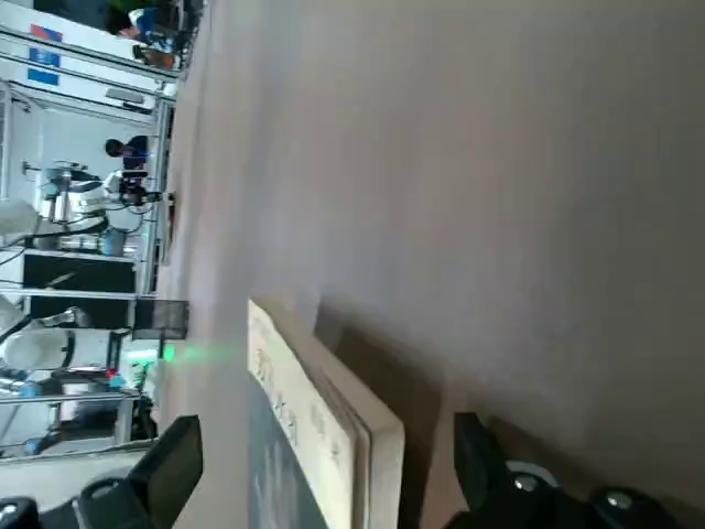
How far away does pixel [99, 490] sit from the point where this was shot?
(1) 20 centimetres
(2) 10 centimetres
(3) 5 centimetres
(2)
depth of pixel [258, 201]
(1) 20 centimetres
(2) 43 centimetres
(2)
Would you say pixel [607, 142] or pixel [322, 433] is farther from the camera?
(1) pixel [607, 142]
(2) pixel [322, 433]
(2)
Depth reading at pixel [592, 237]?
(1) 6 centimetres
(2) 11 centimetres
(2)
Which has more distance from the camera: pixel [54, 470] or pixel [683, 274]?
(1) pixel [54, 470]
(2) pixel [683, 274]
(1)
